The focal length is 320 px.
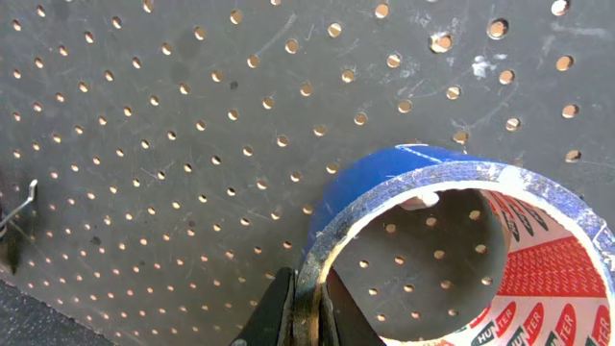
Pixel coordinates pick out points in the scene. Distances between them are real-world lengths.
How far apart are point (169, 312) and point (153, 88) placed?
0.514ft

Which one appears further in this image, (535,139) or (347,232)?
(535,139)

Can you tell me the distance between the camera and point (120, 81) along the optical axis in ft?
0.497

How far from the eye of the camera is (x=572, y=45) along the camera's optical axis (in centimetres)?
10.5

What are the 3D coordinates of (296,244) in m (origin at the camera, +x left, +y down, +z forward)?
(0.005, 0.037, 0.168)

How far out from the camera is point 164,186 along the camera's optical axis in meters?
0.174

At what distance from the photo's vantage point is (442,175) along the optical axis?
79 millimetres

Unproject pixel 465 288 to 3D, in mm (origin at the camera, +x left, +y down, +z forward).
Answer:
(-79, 56, 154)

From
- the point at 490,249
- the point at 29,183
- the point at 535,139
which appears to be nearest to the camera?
the point at 535,139

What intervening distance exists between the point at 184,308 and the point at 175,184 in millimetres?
100

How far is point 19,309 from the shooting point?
24.4 cm

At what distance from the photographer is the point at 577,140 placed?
0.116m

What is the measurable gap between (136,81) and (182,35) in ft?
0.114

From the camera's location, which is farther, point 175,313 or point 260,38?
point 175,313

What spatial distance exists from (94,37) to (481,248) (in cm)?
20.3

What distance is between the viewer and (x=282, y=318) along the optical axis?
71 mm

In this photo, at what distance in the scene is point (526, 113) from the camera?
11.7 cm

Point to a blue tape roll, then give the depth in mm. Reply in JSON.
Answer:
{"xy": [452, 241], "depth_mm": 145}
